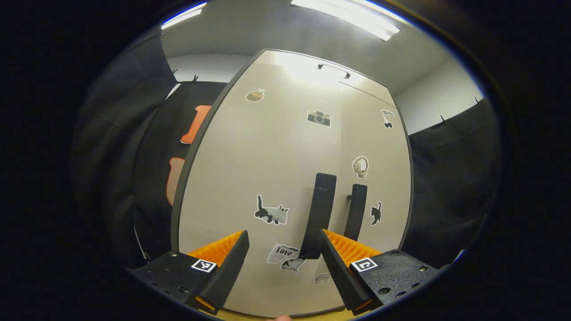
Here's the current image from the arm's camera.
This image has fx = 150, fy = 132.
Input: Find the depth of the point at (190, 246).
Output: I'd estimate 0.166 m.
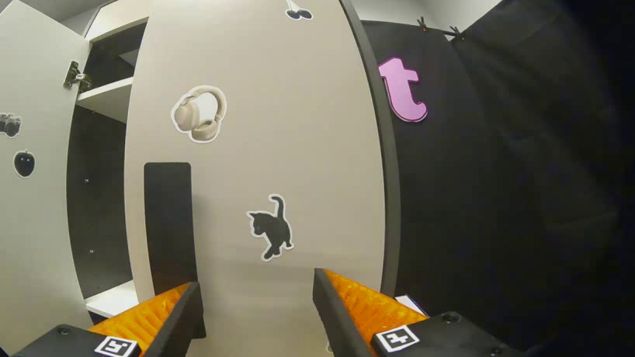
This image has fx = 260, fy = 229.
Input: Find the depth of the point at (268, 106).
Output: I'd estimate 0.267 m.
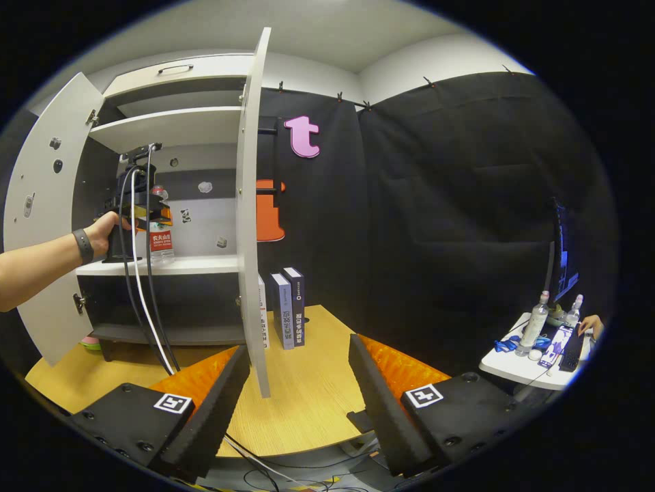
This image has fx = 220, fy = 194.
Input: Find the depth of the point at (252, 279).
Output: I'd estimate 0.255 m.
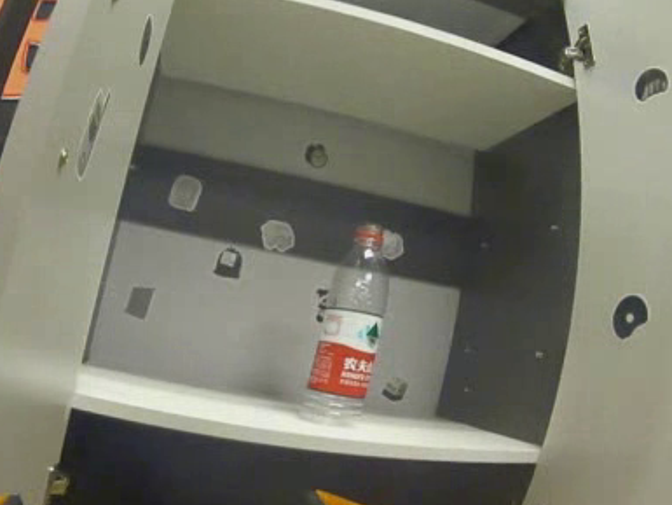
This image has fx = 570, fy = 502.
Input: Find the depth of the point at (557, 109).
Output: I'd estimate 0.650 m.
